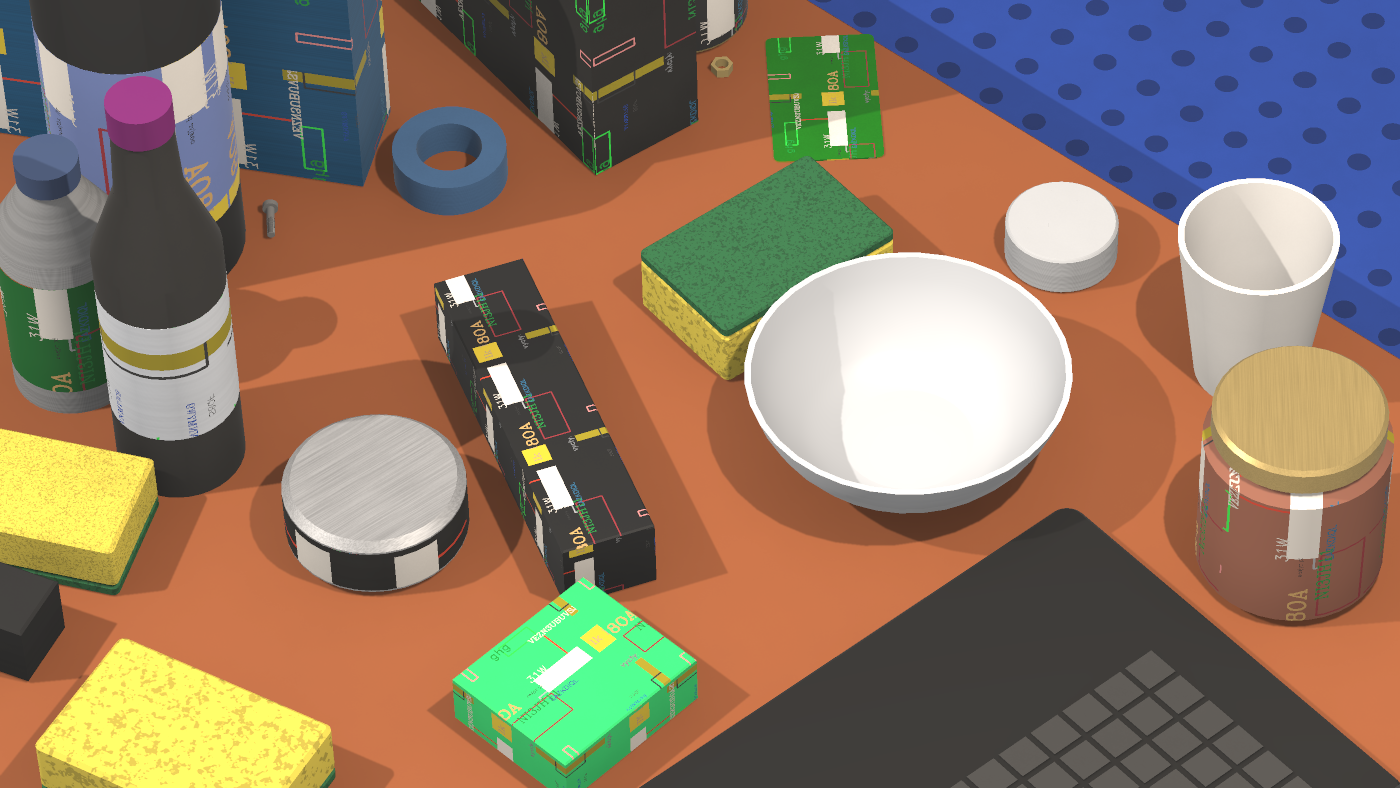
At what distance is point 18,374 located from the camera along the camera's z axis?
9.218ft

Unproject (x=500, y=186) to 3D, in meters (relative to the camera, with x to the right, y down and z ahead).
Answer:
(-0.097, -0.101, 2.899)

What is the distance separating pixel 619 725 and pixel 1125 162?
1.242m

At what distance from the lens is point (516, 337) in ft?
9.136

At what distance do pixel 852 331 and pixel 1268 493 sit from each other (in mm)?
251

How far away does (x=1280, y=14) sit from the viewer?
12.796 ft

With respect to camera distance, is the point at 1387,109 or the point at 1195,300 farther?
the point at 1387,109

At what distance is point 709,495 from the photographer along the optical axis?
2.768 meters

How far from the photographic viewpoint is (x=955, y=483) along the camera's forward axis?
276.4 cm

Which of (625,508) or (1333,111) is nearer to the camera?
(625,508)

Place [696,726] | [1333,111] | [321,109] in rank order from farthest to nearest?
[1333,111] → [321,109] → [696,726]

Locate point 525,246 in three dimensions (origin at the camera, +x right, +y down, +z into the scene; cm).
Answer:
(-8.4, -7.1, 287.8)

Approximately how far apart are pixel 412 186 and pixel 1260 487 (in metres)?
0.476

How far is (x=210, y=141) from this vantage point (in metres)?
2.800

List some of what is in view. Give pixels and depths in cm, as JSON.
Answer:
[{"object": "jar", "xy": [1294, 483], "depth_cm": 263.9}, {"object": "bolt", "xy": [270, 212], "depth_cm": 288.8}]

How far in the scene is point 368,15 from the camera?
2.861 metres

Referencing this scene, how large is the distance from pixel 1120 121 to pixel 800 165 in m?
1.005

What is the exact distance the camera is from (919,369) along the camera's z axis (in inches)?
110.62
